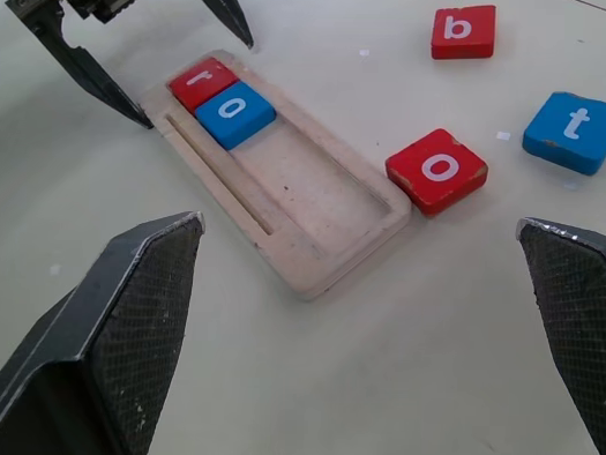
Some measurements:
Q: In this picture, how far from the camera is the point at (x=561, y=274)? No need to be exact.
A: That's 0.08 m.
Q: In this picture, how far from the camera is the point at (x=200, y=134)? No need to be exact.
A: That's 0.24 m.
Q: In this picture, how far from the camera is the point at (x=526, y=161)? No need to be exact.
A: That's 0.19 m.
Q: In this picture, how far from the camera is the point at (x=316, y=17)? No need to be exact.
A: That's 0.28 m.
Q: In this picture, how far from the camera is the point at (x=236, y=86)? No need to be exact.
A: That's 0.25 m.
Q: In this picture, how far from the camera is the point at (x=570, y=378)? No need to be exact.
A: That's 0.08 m.
